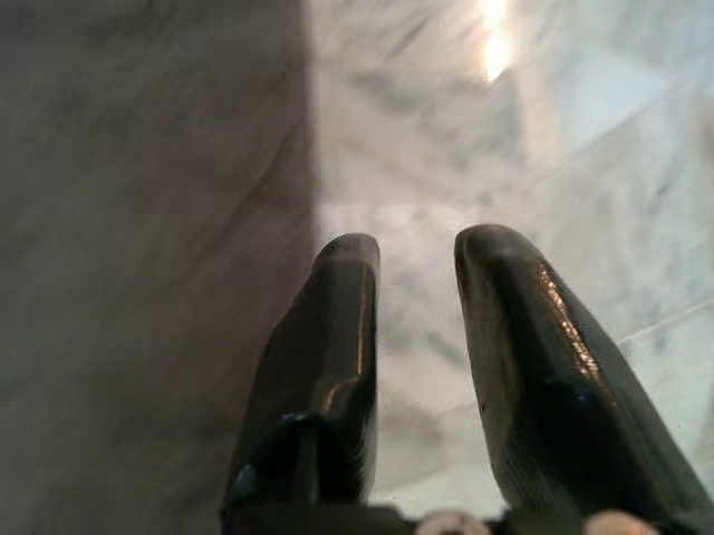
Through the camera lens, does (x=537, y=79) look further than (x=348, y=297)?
Yes

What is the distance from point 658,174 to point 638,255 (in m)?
0.170

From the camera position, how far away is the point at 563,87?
859 millimetres

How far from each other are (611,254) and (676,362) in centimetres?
24.6

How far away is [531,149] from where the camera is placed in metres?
0.797

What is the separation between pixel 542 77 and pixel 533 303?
0.916 meters

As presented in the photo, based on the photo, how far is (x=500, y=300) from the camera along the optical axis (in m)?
0.068

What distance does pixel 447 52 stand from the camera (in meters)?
0.850

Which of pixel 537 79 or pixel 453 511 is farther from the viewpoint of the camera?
pixel 537 79

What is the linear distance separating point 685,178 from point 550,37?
15.37 inches

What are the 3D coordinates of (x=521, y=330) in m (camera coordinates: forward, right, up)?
(0.065, 0.024, -0.010)

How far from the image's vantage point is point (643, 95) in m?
0.884

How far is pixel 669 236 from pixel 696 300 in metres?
0.136

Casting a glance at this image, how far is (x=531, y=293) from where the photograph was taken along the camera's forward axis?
0.068 meters

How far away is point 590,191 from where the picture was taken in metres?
0.851

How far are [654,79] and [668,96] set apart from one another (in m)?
0.045

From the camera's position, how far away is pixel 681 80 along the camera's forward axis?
0.900m

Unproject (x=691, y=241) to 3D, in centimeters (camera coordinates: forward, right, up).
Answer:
(88.0, 66.4, 3.6)

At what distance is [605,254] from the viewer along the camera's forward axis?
2.775ft

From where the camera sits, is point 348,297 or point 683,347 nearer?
point 348,297

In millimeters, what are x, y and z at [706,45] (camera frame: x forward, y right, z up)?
(919, 721, 440)
